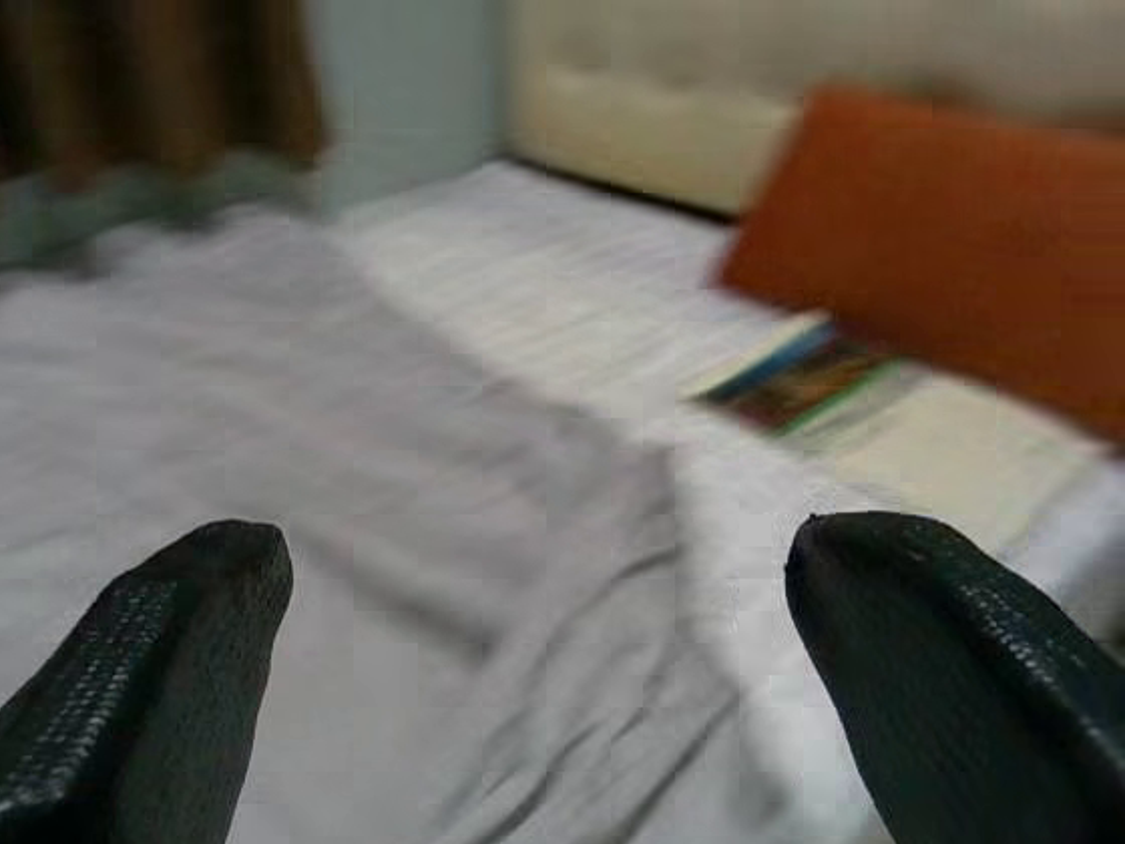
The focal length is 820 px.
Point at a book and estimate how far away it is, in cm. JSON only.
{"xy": [953, 451], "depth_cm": 65.2}
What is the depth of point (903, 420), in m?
0.689
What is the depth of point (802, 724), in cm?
44.3
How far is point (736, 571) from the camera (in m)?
0.534
